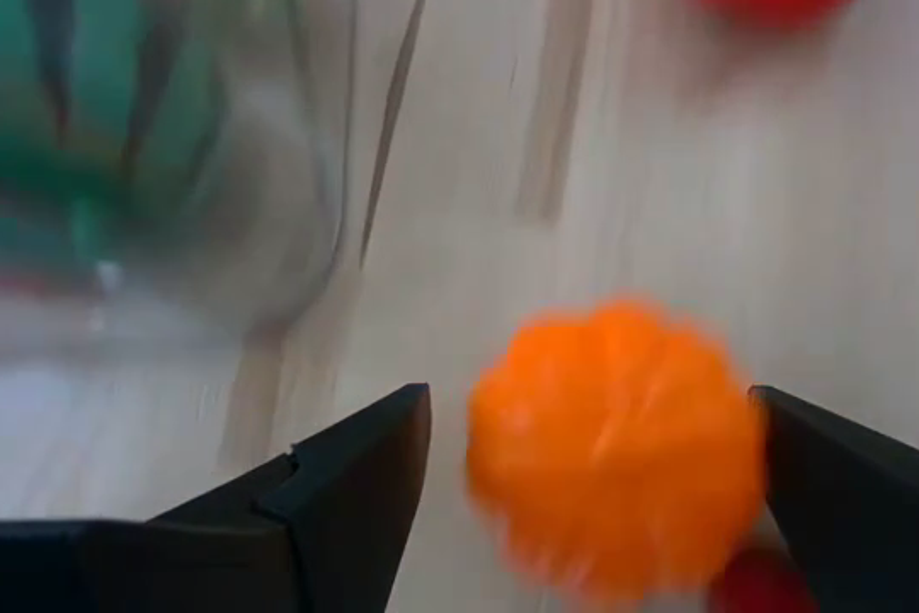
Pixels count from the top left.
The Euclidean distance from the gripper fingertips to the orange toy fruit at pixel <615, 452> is 28 mm.
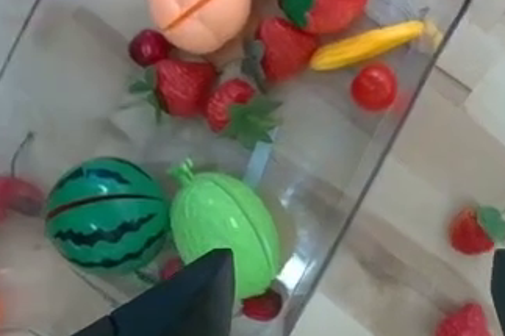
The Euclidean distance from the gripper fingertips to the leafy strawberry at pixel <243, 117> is 187 mm.
